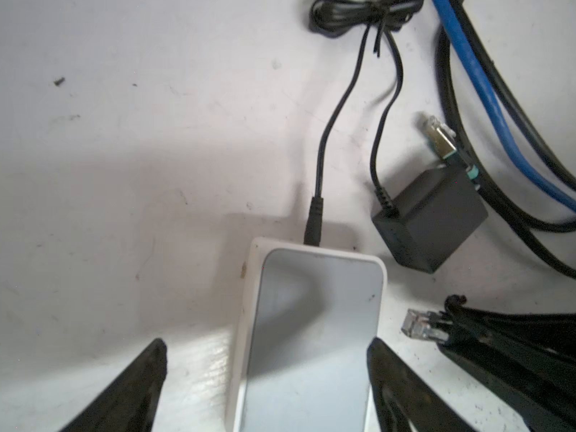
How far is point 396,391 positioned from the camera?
0.079 metres

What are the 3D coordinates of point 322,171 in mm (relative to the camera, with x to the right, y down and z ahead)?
(19, -24, 140)

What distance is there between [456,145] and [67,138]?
214 mm

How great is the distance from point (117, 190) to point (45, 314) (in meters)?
0.060

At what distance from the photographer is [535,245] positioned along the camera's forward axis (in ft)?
0.624

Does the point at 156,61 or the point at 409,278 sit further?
the point at 409,278

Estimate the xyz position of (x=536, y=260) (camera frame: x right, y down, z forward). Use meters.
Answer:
(0.184, 0.031, 0.200)

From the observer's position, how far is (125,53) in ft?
0.350

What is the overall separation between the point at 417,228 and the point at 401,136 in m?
0.057

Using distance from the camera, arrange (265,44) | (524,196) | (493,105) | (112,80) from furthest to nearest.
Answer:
(524,196) > (493,105) > (265,44) > (112,80)

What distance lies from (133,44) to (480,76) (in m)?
0.194

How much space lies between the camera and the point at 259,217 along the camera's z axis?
0.130 metres

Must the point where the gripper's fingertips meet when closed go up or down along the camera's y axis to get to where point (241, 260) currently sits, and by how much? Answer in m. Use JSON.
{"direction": "up", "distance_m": 0.027}

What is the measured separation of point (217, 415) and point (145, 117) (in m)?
0.147

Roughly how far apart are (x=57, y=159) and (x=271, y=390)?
13.9cm

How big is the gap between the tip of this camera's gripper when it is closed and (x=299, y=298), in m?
0.029

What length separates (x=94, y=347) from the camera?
10.7cm

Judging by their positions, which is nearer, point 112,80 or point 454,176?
point 112,80

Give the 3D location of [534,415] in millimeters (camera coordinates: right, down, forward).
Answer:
(101, 77, 113)

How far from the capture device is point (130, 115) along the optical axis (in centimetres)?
10.8

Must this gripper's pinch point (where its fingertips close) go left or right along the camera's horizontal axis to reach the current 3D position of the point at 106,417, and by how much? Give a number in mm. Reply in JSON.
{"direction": "left", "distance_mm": 36}

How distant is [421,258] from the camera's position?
138mm

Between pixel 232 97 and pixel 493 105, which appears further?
pixel 493 105

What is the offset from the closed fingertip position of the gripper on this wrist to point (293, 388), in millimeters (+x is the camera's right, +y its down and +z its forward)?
(12, 28, 23)

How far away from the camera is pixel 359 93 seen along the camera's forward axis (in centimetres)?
14.7

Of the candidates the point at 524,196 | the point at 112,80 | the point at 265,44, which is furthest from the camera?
the point at 524,196

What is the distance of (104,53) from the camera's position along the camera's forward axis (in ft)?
0.341
